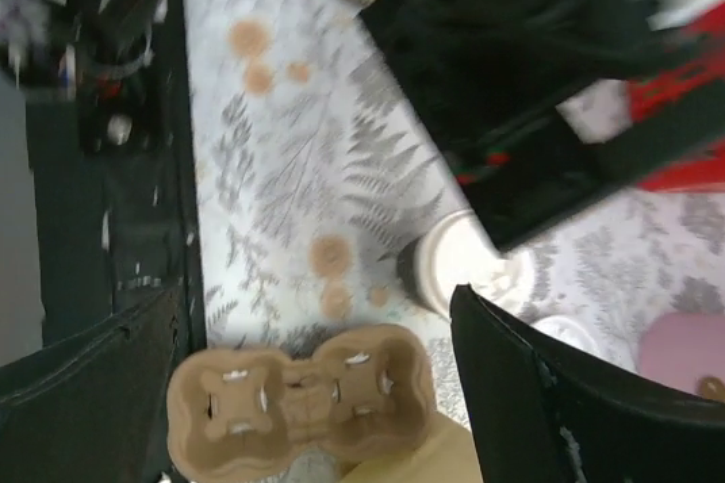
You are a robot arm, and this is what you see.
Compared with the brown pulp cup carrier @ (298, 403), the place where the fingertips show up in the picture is higher.
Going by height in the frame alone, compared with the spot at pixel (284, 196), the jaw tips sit lower.
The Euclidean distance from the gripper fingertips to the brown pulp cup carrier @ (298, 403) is 11.7 inches.
